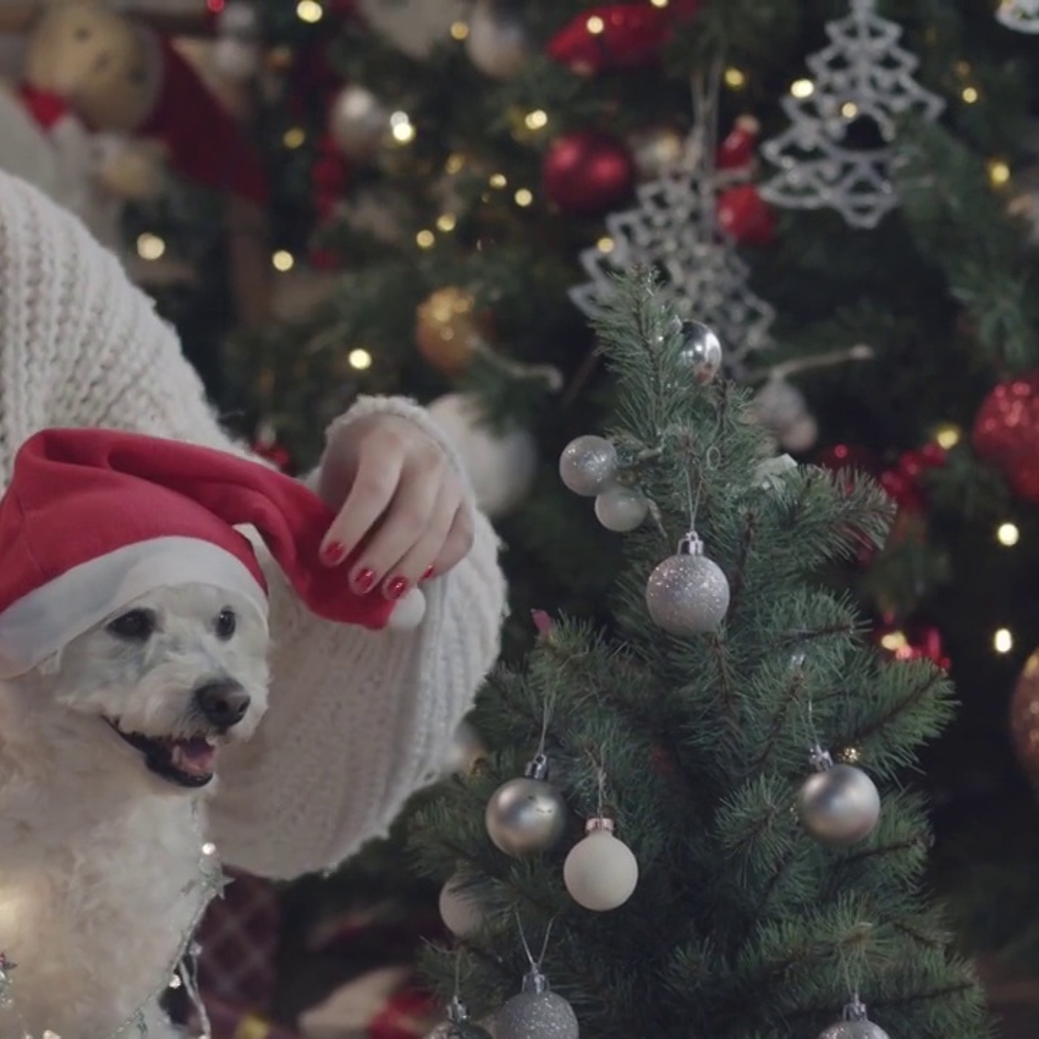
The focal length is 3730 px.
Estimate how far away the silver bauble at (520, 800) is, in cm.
193.8
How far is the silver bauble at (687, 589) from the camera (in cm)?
191.4
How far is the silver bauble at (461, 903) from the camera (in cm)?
200.1
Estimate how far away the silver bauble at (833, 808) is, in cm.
188.8
